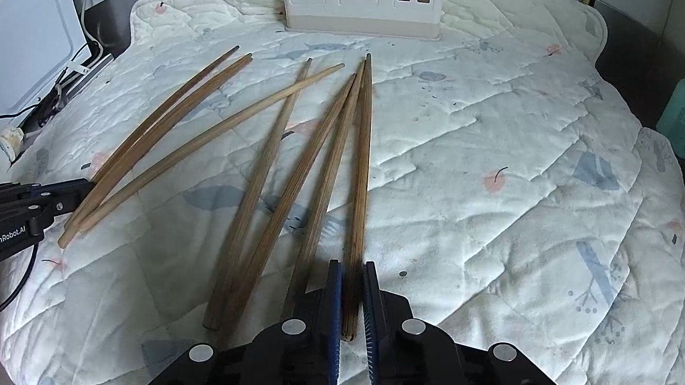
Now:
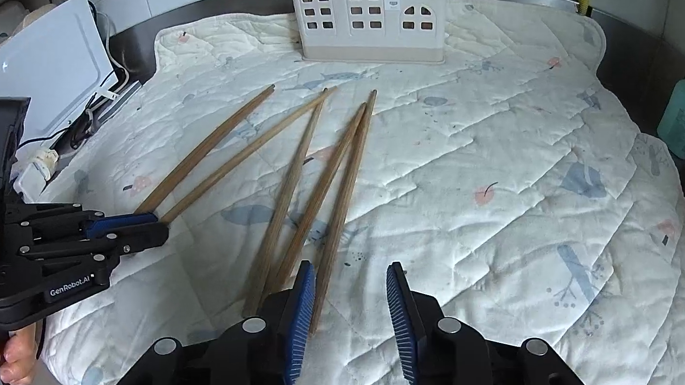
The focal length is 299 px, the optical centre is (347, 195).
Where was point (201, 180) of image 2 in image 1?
[163, 156]
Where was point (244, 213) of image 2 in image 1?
[209, 195]
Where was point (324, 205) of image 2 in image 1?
[305, 186]
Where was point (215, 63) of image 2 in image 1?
[191, 34]
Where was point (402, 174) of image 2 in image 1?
[398, 153]
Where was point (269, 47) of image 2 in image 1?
[251, 18]
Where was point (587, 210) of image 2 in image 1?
[601, 204]
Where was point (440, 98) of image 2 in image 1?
[438, 74]
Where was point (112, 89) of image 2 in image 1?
[85, 64]
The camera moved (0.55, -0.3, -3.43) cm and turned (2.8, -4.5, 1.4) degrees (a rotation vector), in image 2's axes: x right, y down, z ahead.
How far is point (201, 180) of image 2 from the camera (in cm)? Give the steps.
Same point in image 1: (163, 156)
Lens distortion: too large to triangulate
Estimated depth ≈ 22.7 cm
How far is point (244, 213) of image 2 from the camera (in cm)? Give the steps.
Same point in image 1: (209, 195)
Lens distortion: too large to triangulate
Estimated depth ≈ 19.7 cm
